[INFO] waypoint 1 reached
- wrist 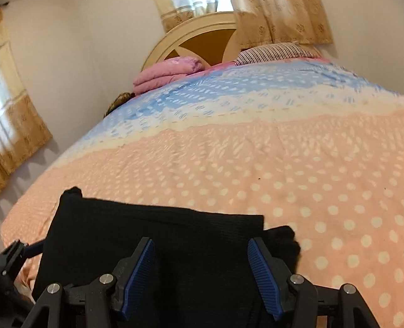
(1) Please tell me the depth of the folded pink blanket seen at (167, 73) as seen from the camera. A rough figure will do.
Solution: Around 1.4 m.
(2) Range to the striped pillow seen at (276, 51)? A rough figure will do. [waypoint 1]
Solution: Around 1.2 m.
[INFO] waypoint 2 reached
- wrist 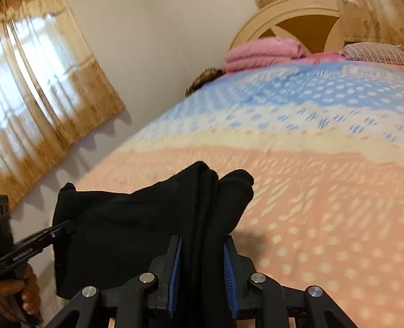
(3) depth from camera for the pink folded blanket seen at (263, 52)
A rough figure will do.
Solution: Around 1.1 m.
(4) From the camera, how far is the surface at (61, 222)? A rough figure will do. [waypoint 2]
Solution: Around 0.2 m.
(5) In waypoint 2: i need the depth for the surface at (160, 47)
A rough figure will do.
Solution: Around 1.8 m.
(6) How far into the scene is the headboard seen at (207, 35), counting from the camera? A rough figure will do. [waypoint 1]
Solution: Around 1.5 m.
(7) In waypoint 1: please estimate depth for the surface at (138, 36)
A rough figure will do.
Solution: Around 1.7 m.
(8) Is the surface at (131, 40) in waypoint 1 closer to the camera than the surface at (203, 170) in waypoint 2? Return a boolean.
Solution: False
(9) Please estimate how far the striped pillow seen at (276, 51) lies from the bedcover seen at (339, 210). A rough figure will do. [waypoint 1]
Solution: Around 1.5 m.
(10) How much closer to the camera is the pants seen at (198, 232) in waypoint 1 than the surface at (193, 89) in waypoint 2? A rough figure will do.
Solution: 1.6 m.
